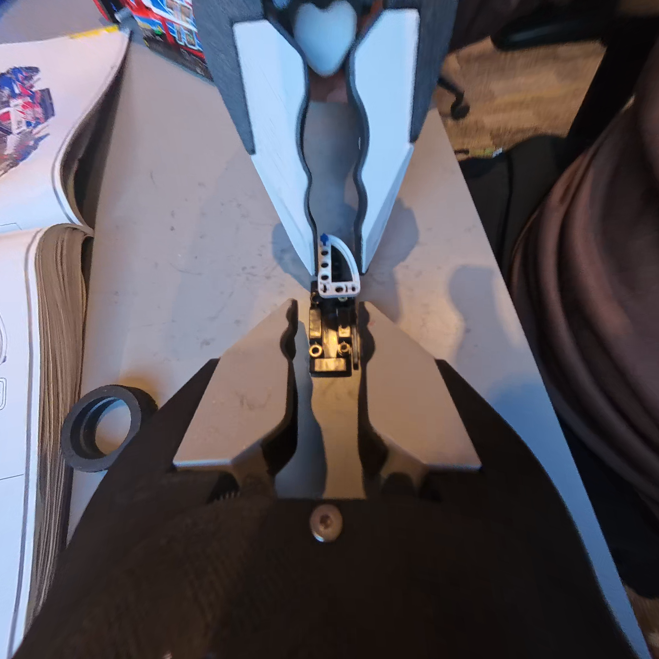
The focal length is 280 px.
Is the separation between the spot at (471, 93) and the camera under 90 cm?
no
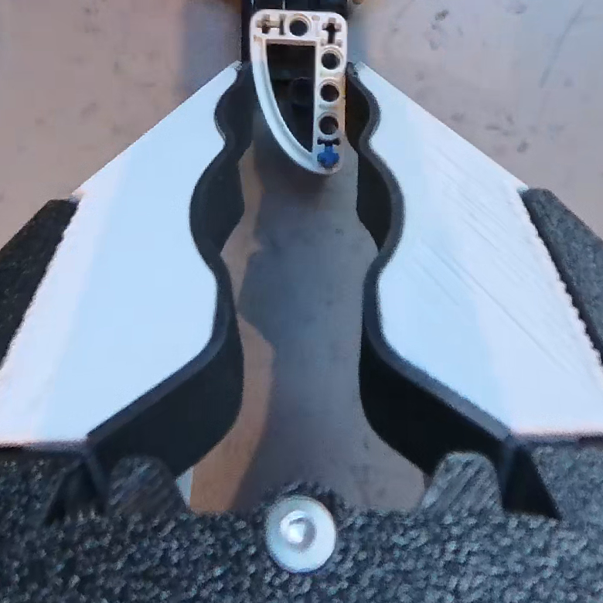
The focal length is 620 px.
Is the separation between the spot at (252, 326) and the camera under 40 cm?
yes
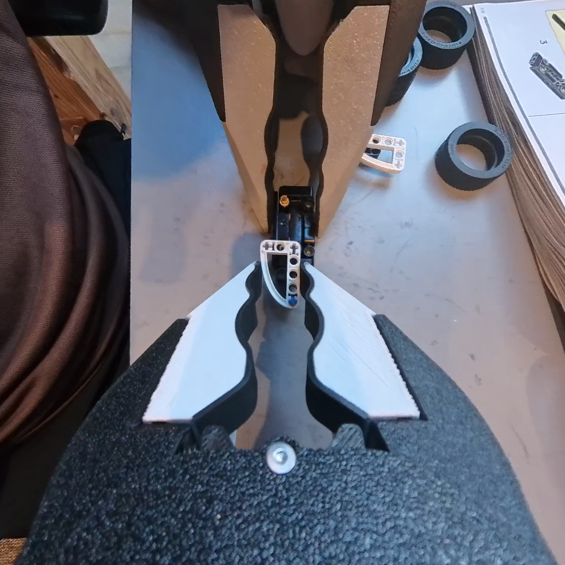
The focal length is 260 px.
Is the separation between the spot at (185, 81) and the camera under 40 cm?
yes
